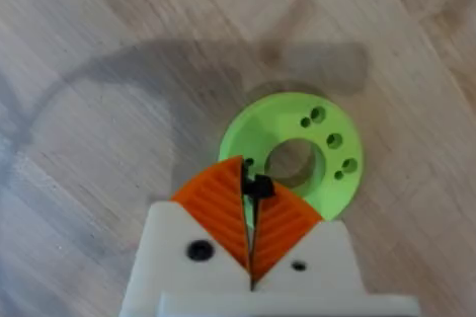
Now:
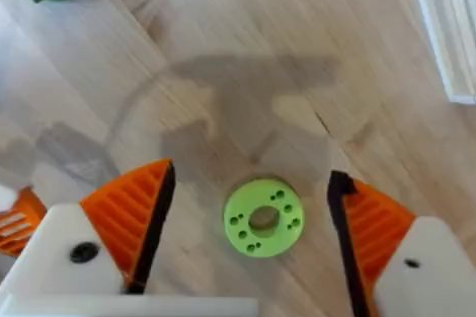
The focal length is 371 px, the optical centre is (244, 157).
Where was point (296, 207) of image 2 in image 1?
[348, 136]
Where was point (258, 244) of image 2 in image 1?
hidden
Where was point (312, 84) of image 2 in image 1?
out of view
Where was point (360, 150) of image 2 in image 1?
[454, 31]
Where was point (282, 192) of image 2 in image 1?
[321, 112]
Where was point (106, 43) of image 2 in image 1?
out of view
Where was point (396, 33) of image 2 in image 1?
out of view
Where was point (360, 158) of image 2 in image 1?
[453, 46]
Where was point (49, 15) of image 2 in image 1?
out of view
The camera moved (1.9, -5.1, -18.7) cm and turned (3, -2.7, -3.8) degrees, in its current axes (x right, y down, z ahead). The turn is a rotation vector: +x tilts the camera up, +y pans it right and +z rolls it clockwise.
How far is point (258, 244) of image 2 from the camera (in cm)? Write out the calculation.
Same point in image 1: hidden, so can't triangulate
Depth by eye ~ 41.2 cm
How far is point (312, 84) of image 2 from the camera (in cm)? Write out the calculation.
Same point in image 1: out of view, so can't triangulate
Depth by eye ~ 39.7 cm
